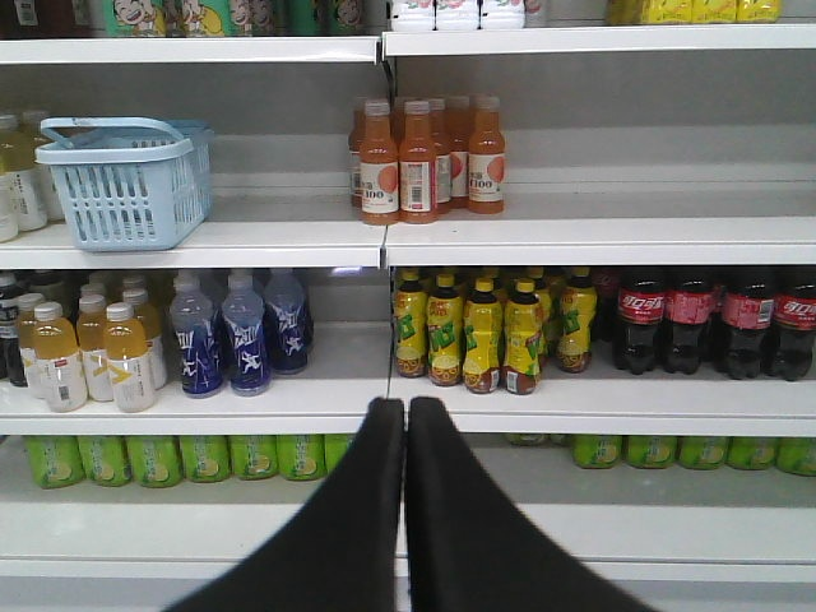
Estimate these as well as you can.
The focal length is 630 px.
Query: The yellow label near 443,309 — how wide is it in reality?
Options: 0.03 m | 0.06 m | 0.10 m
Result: 0.06 m
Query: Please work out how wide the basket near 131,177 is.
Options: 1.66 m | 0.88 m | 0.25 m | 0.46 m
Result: 0.25 m
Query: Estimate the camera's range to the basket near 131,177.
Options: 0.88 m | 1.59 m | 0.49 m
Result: 0.88 m
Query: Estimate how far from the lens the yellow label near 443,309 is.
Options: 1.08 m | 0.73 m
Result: 1.08 m
